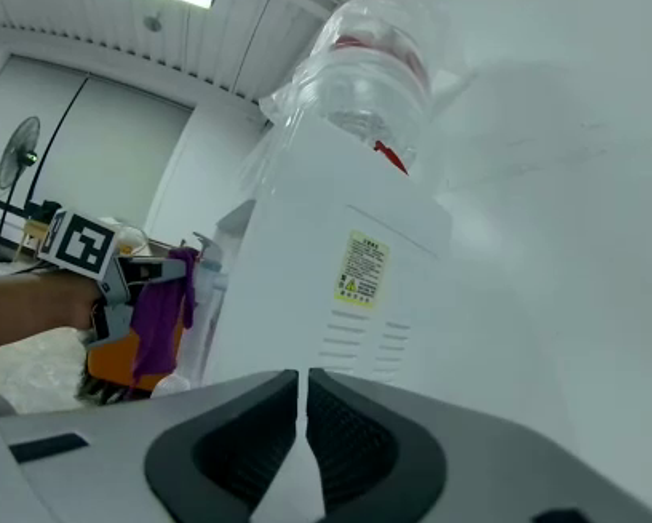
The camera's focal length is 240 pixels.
sensor-to-spot at (x=181, y=375) distance:
0.372 m
farther from viewpoint the spot at (x=349, y=154) vs the spot at (x=114, y=96):
the spot at (x=114, y=96)
farther item, the spot at (x=157, y=75) vs the spot at (x=198, y=400):
the spot at (x=157, y=75)
the spot at (x=528, y=314) range from camera:
0.289 m
the spot at (x=528, y=314) ↔ the spot at (x=349, y=154) distance:
0.326 m
